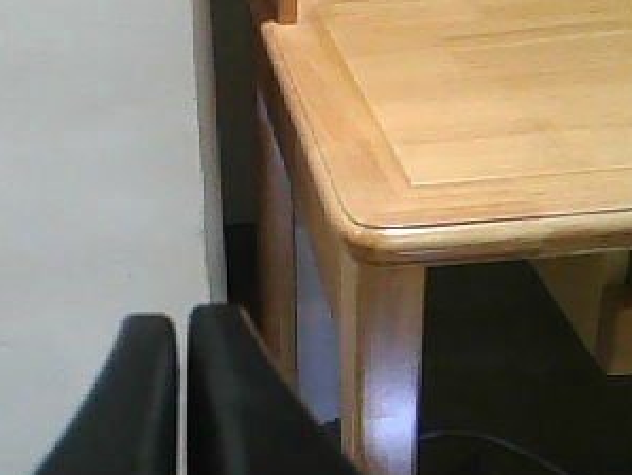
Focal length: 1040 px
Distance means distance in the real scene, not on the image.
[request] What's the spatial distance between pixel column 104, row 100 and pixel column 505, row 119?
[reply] approx. 12.3 inches
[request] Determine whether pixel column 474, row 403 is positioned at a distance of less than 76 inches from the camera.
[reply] yes
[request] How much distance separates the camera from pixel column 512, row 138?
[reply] approx. 24.8 inches
